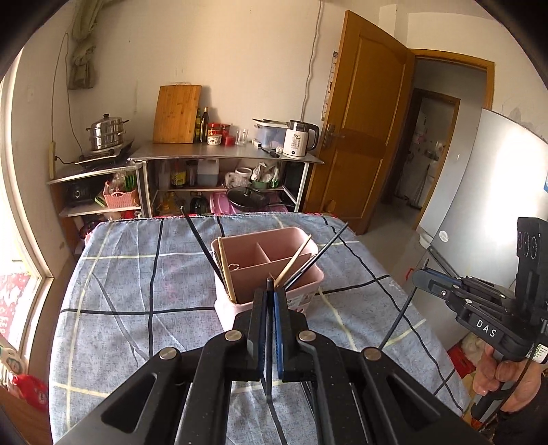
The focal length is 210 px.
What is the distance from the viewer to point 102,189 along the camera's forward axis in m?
1.012

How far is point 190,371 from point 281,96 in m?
1.731

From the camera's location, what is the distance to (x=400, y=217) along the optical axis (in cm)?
271.8

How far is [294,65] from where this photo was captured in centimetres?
120.9

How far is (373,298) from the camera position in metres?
0.419

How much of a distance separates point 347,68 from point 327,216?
3.868 ft

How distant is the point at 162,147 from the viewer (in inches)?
45.27

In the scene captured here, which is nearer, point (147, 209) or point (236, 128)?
point (147, 209)

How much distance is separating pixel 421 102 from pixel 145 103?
3.580 m

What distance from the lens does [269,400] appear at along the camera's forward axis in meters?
0.232

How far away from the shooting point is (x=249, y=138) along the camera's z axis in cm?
148.3

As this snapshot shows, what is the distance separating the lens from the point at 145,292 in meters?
0.339

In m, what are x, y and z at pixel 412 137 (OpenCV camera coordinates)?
(2.207, -1.605, 2.470)

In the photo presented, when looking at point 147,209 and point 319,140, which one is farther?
point 319,140

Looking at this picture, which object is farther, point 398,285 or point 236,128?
point 236,128

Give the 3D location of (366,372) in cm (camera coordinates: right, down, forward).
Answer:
(3.5, 4.8, 6.0)

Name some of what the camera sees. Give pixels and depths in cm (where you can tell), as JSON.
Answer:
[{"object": "thin black chopstick", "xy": [269, 342]}, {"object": "worktop", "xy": [113, 274], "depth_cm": 34.9}, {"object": "pink plastic utensil basket", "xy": [307, 277]}]

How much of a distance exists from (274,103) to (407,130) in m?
2.335
